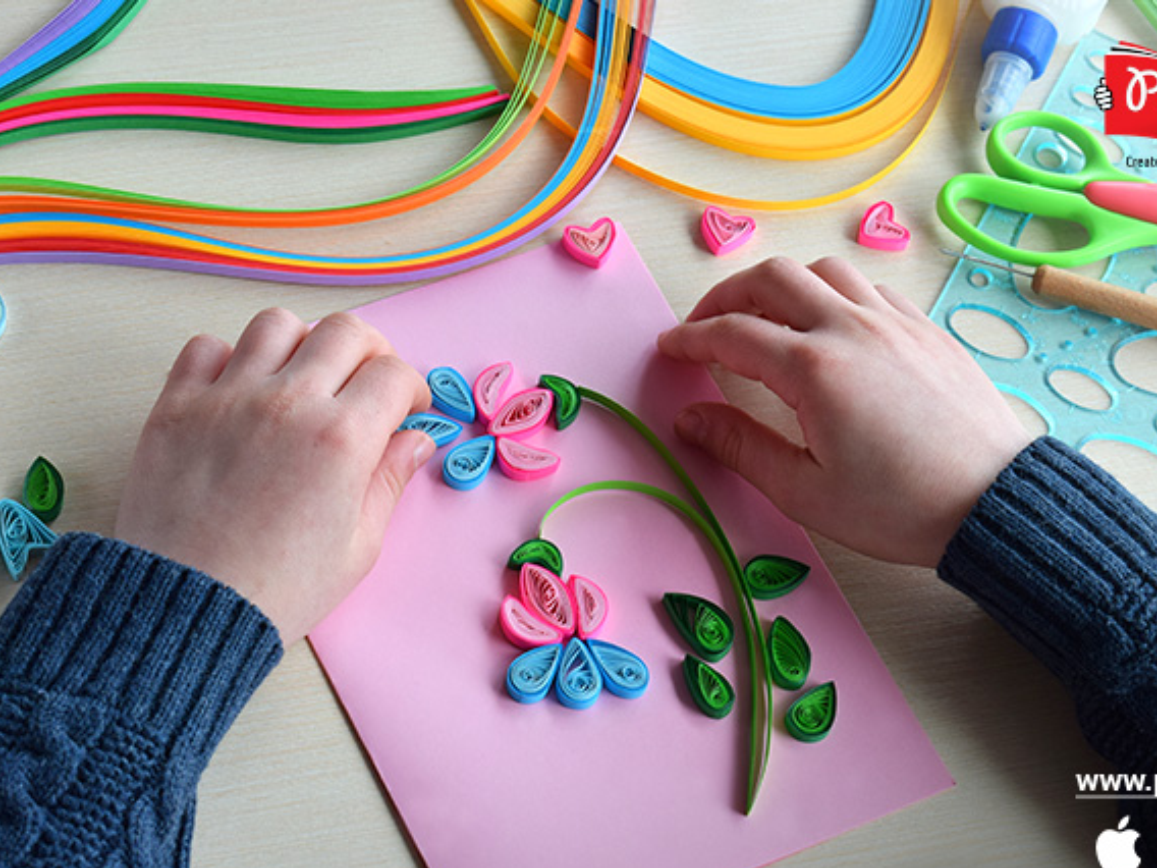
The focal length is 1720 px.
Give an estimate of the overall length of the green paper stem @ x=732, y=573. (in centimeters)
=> 12.4
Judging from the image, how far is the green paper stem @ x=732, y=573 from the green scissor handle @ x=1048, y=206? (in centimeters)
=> 17.4
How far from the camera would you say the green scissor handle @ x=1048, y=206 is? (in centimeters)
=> 57.2
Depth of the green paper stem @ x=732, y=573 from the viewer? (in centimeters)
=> 50.8
